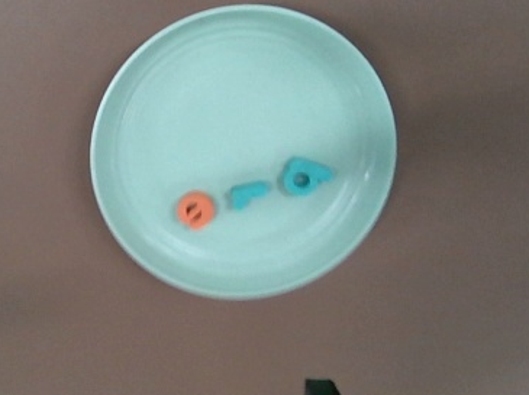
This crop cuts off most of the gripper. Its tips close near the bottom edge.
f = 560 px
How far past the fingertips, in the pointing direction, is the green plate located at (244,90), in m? approx. 0.217 metres
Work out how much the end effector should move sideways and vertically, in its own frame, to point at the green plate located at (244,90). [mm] 54 millimetres to the right and 99 millimetres up
